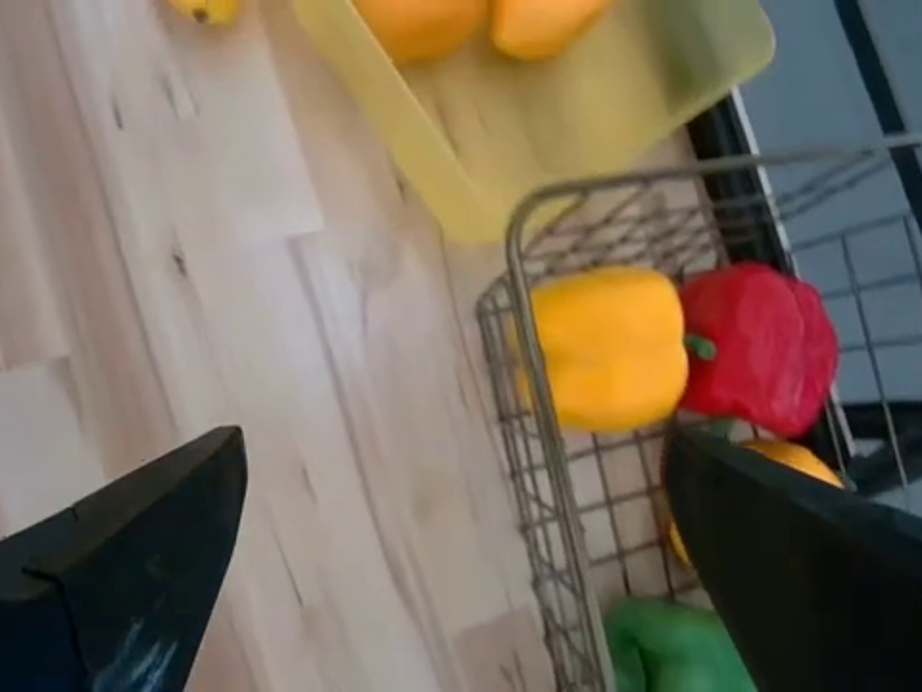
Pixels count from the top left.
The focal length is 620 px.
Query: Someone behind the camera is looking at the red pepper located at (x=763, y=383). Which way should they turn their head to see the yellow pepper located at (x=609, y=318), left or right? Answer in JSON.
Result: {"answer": "left"}
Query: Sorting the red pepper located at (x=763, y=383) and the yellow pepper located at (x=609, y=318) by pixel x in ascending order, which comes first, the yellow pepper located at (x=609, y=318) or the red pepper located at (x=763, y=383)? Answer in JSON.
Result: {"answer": "the yellow pepper"}
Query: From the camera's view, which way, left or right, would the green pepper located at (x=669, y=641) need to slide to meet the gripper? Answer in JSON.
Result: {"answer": "left"}
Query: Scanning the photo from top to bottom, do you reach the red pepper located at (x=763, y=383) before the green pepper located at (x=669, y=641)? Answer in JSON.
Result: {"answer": "yes"}
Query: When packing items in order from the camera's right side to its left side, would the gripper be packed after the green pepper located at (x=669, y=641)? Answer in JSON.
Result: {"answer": "yes"}
